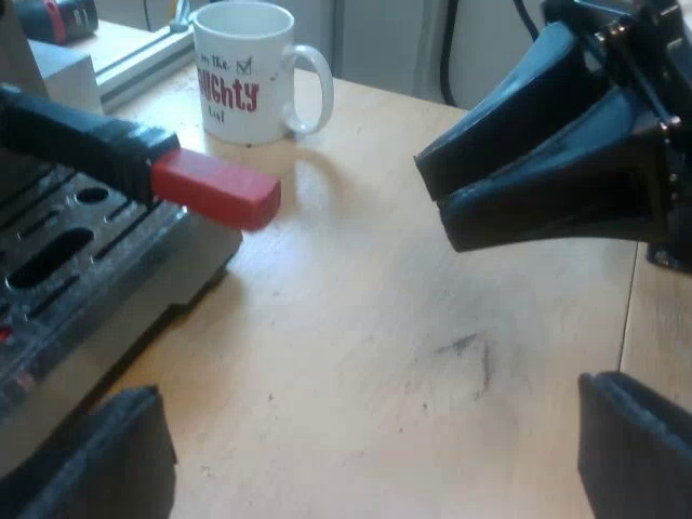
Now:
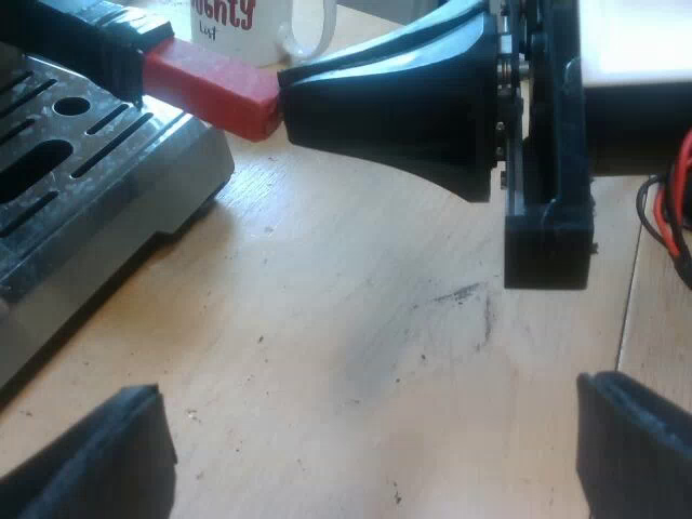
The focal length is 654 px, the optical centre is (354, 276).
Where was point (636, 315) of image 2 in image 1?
[631, 355]
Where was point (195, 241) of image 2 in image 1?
[208, 309]
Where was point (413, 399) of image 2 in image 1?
[416, 448]
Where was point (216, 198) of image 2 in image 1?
[227, 267]
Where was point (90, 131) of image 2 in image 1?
[109, 217]
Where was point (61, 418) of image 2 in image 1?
hidden
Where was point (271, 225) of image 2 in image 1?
[279, 289]
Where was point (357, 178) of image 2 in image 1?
[358, 241]
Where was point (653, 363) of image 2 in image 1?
hidden
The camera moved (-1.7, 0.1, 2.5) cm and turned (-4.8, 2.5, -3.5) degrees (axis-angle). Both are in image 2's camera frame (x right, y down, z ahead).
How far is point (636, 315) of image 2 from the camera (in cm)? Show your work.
In image 1: (631, 355)
Lens distortion: small
With the camera's turn undone = (631, 355) rotated by (4.8, -2.5, 3.5) degrees = (592, 314)
Parallax in x = 592 - 636 = -44 px
Pixels from centre = 592 - 354 = 238 px
Depth = (focal length · move right - pixels from centre · move ahead) / parallax = (654 · (-1.7) - 238 · 2.5) / (-44) = (-1111.8 - 595) / (-44) = -1706.8 / (-44) = 38.8 cm
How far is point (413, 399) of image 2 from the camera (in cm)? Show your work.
In image 1: (416, 448)
Lens distortion: small
With the camera's turn undone = (416, 448) rotated by (4.8, -2.5, 3.5) degrees = (378, 393)
Parallax in x = 378 - 413 = -35 px
Pixels from centre = 378 - 354 = 24 px
Depth = (focal length · move right - pixels from centre · move ahead) / parallax = (654 · (-1.7) - 24 · 2.5) / (-35) = (-1111.8 - 60) / (-35) = -1171.8 / (-35) = 33.5 cm
